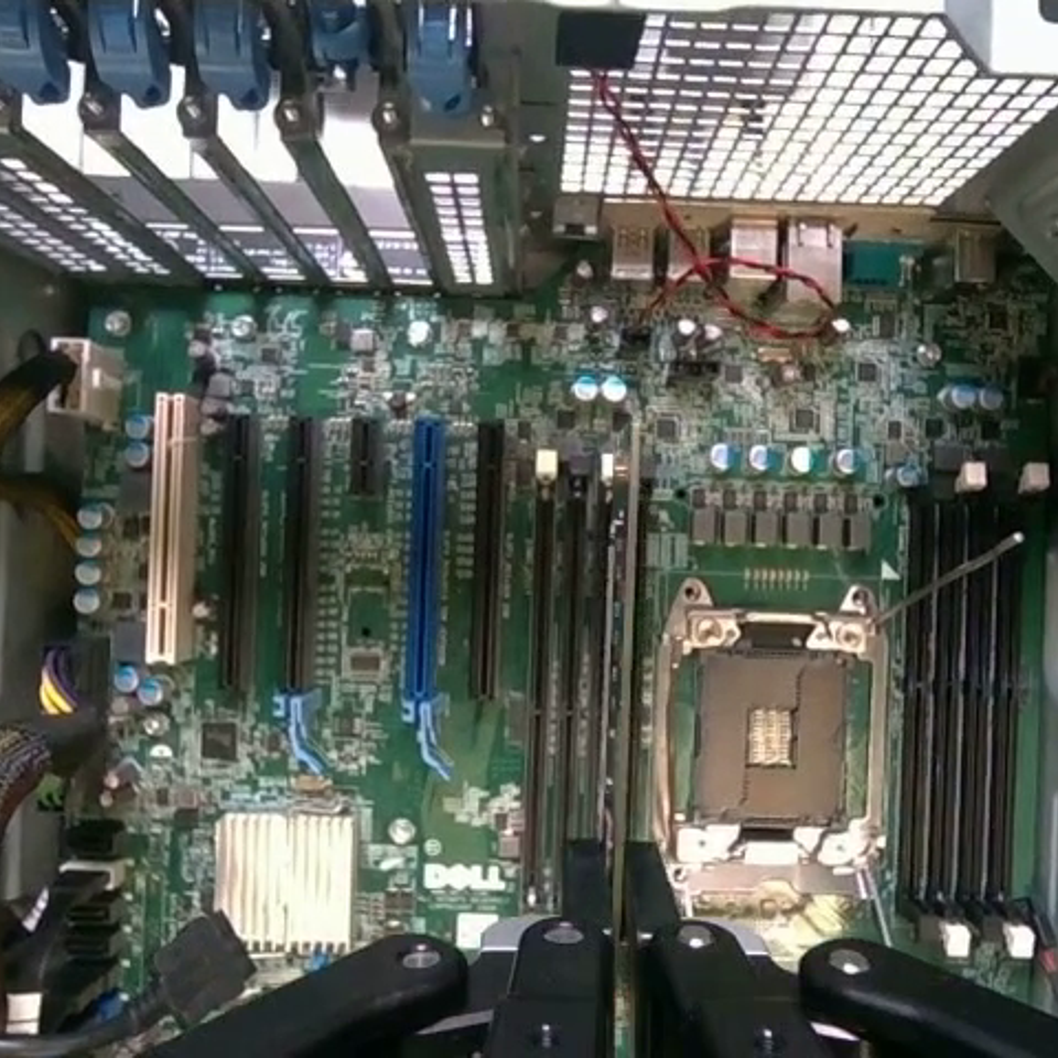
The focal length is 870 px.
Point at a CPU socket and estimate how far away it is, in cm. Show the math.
Pixel: (763, 730)
Opposite edges: (770, 611), (770, 878)
Apparent size = 878 - 611 = 267 px
Physical size: about 8.7 cm
Depth = focal length * physical size / apparent size = 870 * 8.7 / 267 = 28.3 cm
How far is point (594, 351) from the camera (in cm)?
29.0
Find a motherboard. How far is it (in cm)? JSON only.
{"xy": [369, 664], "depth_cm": 28.8}
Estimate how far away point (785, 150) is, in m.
0.220
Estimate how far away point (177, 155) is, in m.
0.193
